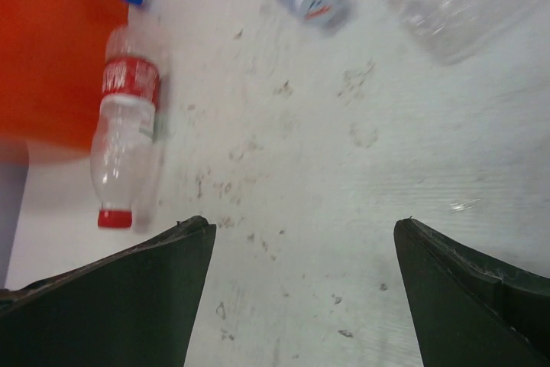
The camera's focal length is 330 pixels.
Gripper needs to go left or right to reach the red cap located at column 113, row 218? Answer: left
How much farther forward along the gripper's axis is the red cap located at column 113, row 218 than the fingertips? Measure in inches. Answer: 4.3 inches
